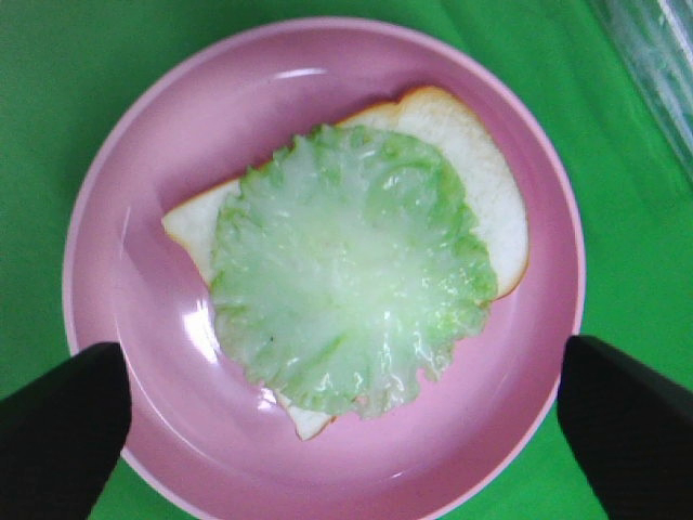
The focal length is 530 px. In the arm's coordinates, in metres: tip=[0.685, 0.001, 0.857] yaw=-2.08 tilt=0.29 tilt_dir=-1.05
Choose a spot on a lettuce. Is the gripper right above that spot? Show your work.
Lettuce: pixel (354, 273)
Where the gripper would land: (303, 290)
Gap right in the image ~ 0.019 m
Gap up in the image ~ 0.006 m
Image right, in the arm's axes = (cos(yaw), sin(yaw)) = (cos(-2.08), sin(-2.08)) = (-0.487, -0.873)
Image up, in the arm's axes = (-sin(yaw), cos(yaw)) = (0.873, -0.487)
Move = gap right * image right + gap up * image up = 0.019 * (-0.487, -0.873) + 0.006 * (0.873, -0.487) = (-0.004, -0.020) m
New position = tip + move = (0.685, 0.001) + (-0.004, -0.020) = (0.681, -0.019) m
Distance to move = sqrt((-0.004)**2 + (-0.020)**2) = 0.02040 m
Lined up (within 0.02 m)? 0.02040 >= 0.02, so no
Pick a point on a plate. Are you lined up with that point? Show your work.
Plate: pixel (210, 439)
Where the gripper would land: (303, 290)
Gap right in the image ~ -0.038 m
Gap up in the image ~ -0.068 m
Image right, in the arm's axes = (cos(yaw), sin(yaw)) = (cos(-2.08), sin(-2.08)) = (-0.487, -0.873)
Image up, in the arm's axes = (-sin(yaw), cos(yaw)) = (0.873, -0.487)
Move = gap right * image right + gap up * image up = -0.038 * (-0.487, -0.873) + (-0.068) * (0.873, -0.487) = (-0.041, 0.066) m
New position = tip + move = (0.685, 0.001) + (-0.041, 0.066) = (0.644, 0.067) m
Distance to move = sqrt((-0.041)**2 + 0.066**2) = 0.078 m
Lined up (within 0.02 m)? 0.078 >= 0.02, so no
